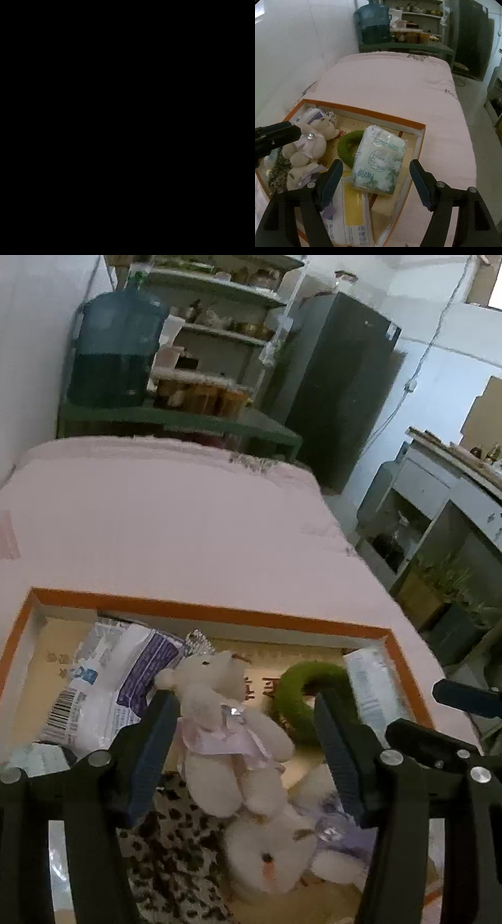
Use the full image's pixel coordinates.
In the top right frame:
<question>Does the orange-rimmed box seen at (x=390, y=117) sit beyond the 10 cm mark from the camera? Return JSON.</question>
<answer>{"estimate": true}</answer>
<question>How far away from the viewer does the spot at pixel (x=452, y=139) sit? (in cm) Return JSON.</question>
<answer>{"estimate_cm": 18.5}</answer>
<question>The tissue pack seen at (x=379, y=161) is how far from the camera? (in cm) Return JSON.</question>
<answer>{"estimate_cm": 12.3}</answer>
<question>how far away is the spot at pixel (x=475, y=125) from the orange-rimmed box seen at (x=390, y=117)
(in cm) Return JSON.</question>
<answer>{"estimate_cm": 111.1}</answer>
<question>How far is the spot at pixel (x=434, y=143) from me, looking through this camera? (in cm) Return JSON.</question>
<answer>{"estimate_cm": 18.4}</answer>
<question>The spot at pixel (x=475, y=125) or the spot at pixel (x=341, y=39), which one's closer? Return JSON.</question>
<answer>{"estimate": "spot at pixel (x=341, y=39)"}</answer>
